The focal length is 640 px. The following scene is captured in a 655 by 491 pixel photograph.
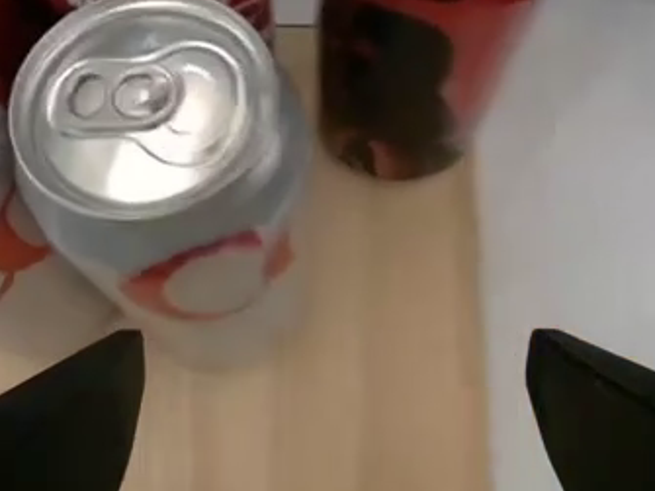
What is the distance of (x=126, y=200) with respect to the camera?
4.79 inches

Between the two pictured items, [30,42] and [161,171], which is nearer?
[161,171]

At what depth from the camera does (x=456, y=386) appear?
23.0 centimetres

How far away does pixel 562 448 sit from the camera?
0.097 metres

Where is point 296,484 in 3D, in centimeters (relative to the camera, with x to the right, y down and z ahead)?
(-1.1, 8.1, 21.6)

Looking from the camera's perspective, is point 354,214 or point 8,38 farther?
point 354,214

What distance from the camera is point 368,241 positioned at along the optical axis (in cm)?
24.6

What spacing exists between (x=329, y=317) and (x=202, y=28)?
0.427 ft

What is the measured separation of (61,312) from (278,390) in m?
0.080

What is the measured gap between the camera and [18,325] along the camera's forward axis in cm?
18.3

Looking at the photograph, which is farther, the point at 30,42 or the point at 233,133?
the point at 30,42

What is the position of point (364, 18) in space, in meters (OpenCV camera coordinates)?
(0.010, -0.061, 0.171)

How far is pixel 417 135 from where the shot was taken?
0.720ft

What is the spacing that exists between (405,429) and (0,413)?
17.2cm

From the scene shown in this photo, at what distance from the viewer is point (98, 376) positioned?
85 millimetres

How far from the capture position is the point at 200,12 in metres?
0.131

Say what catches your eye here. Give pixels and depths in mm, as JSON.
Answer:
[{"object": "plank", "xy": [384, 300], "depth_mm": 239}]

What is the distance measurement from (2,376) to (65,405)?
0.577ft
